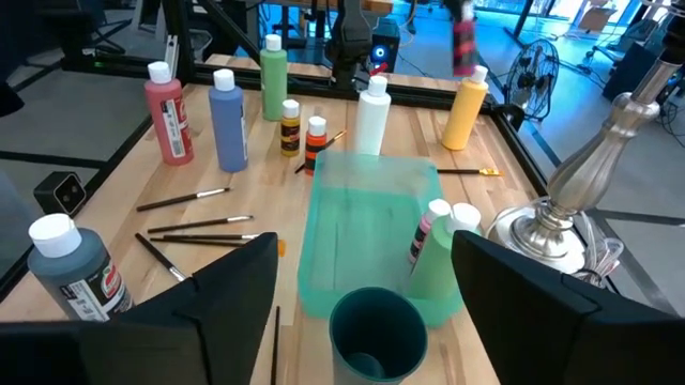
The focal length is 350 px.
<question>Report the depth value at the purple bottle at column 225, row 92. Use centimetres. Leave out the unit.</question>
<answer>49.2</answer>
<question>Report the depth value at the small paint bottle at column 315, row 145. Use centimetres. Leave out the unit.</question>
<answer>55.4</answer>
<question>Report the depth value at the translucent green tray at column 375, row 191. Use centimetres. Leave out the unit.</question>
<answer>58.0</answer>
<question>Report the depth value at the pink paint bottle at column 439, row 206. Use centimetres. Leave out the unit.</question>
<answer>41.5</answer>
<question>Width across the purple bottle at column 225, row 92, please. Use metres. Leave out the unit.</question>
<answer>0.044</answer>
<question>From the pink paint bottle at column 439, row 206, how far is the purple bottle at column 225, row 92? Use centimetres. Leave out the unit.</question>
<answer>33.4</answer>
